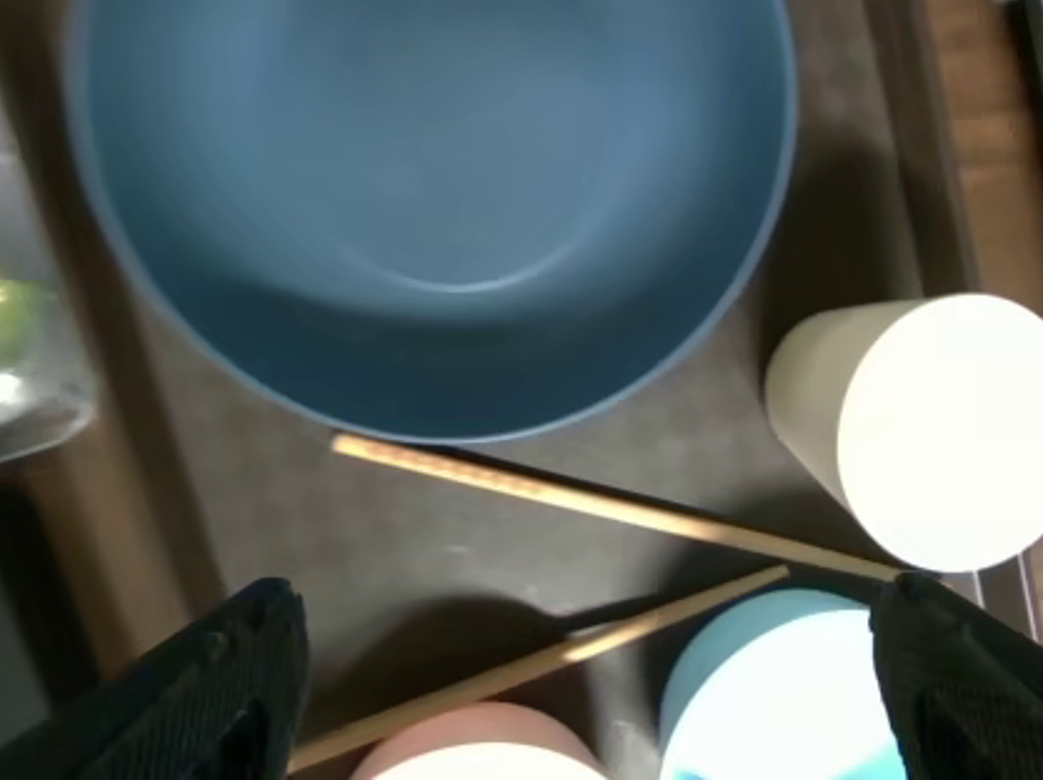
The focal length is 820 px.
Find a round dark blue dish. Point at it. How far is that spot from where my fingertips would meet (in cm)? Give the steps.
Where the fingertips would meet: pixel (575, 619), depth ≈ 9.5 cm
Round dark blue dish: pixel (431, 83), depth ≈ 27.2 cm
Forward = object depth − fingertip depth = 27.2 − 9.5 = 17.7 cm
Right of the fingertips ≈ -5.0 cm
Down from the fingertips ≈ -11.7 cm
Total distance = √(forward² + right² + down²) = √(17.7² + (-5.0)² + (-11.7)²) = 21.8 cm
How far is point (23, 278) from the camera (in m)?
0.254
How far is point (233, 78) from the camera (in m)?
0.255
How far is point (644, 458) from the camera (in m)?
0.297
